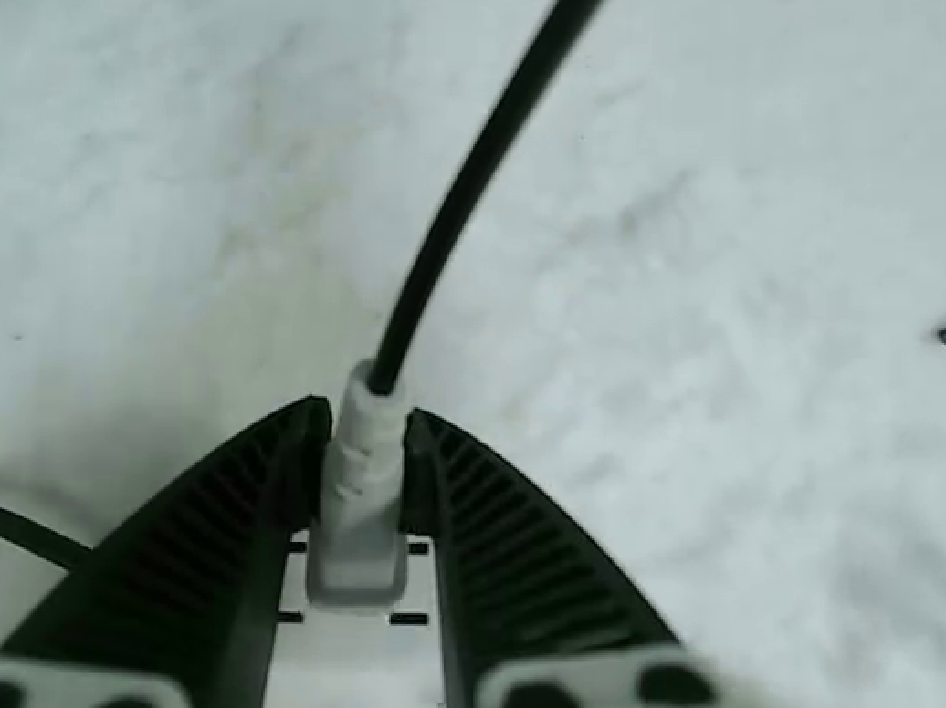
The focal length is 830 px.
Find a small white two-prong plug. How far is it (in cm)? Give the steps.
Pixel: (358, 515)
Endpoints: (322, 483), (402, 487)
Apparent size = sqrt((402 - 322)^2 + (487 - 483)^2) = 80 px
True size ≈ 1.2 cm
Depth = focal length * true size / apparent size = 830 * 1.2 / 80 = 12.4 cm
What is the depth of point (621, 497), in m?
0.182
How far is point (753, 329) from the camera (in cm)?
19.7
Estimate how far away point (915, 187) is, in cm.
21.3
